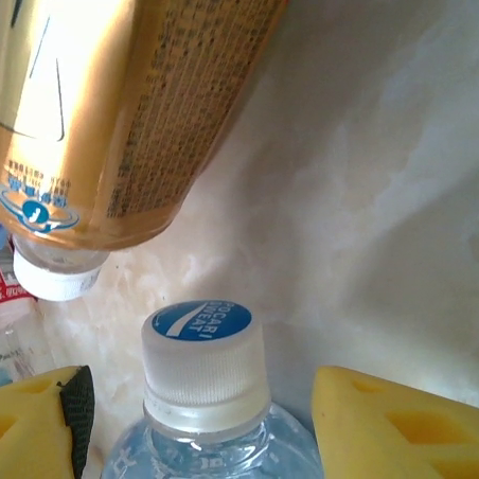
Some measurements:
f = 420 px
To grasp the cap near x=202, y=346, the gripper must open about 0.028 m.
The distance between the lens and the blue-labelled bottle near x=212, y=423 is 0.090 m.
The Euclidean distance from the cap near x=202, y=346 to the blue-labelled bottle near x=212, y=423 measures 0.017 m.
